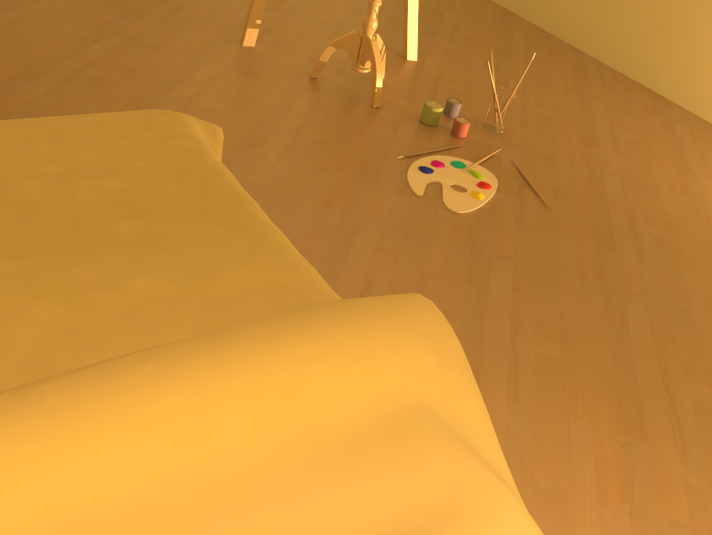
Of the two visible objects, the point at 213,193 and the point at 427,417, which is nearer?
the point at 427,417

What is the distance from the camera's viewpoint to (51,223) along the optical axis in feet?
3.82

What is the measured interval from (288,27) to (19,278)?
2.56m

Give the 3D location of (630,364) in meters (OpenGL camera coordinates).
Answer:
(0.69, -0.24, -1.88)

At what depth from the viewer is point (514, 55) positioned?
371cm

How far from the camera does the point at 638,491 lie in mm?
1541

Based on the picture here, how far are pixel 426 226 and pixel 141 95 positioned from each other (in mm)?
1079

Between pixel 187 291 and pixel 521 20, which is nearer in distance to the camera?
pixel 187 291

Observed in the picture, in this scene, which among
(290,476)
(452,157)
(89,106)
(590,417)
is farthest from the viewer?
(452,157)

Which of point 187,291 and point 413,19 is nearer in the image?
point 187,291

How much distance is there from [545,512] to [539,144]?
1.74 m

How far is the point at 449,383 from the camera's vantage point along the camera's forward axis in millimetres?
1078

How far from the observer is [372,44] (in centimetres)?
279

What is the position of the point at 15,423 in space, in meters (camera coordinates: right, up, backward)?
(-0.35, -0.16, -0.78)

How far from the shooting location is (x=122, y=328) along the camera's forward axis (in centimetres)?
102

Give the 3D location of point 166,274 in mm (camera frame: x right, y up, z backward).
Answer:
(-282, -10, -1126)

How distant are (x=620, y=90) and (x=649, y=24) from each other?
1.27 feet

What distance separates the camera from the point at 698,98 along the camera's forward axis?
3528 mm

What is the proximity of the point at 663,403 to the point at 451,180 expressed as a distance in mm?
1013

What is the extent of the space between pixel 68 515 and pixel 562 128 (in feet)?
8.79

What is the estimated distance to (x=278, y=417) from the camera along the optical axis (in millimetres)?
920

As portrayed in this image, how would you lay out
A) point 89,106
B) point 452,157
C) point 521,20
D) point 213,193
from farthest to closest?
point 521,20, point 452,157, point 89,106, point 213,193

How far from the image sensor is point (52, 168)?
1289 millimetres
